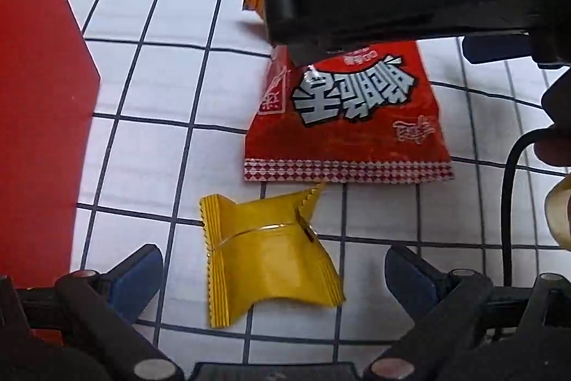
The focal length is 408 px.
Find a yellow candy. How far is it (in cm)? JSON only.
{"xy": [268, 259], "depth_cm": 16.7}
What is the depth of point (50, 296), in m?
0.090
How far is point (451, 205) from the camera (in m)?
0.195
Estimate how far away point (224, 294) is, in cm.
16.1
